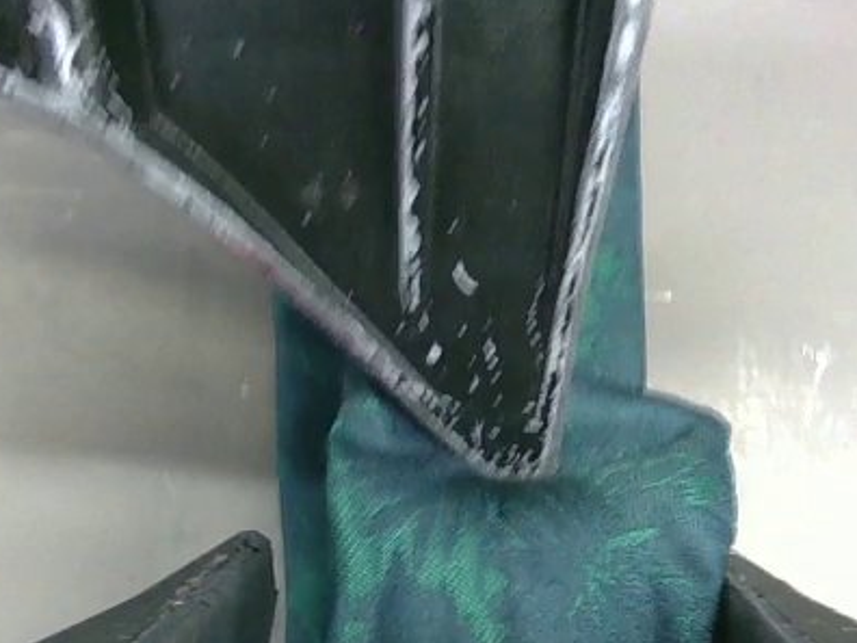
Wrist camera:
Prompt: How far away does the teal cloth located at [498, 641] sit from the point where this was shot? [centimetres] No need to be exact. Write numbers in words.
Response: twelve centimetres

